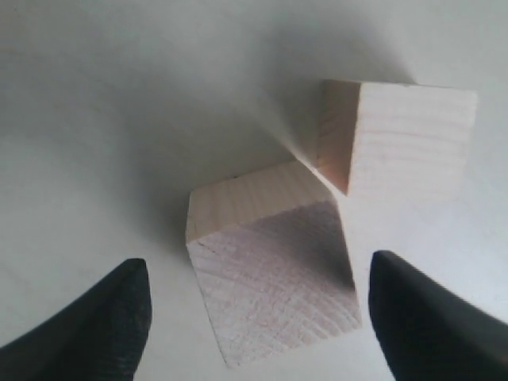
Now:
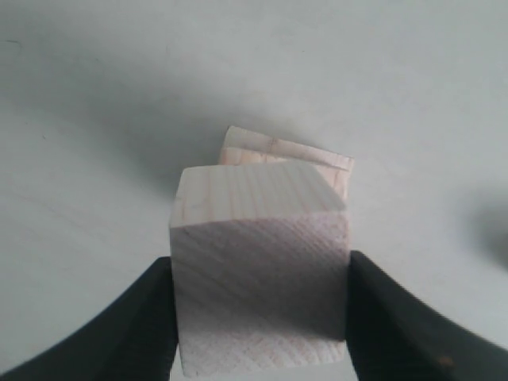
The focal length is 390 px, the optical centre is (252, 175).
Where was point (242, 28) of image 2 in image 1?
out of view
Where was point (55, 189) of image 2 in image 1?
out of view
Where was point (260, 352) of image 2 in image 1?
moved
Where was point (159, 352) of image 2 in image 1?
on the gripper
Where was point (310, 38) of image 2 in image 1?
out of view
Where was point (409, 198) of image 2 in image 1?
out of view
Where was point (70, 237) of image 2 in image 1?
out of view
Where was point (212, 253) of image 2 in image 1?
moved
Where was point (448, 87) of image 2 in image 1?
out of view
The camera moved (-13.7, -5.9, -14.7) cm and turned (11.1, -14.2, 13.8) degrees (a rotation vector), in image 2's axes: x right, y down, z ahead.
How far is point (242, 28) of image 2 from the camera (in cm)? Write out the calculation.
Match in image 1: out of view, so can't triangulate
Depth by eye ≈ 31.2 cm
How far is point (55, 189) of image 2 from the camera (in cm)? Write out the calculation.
Match in image 1: out of view, so can't triangulate
Depth by eye ≈ 33.7 cm
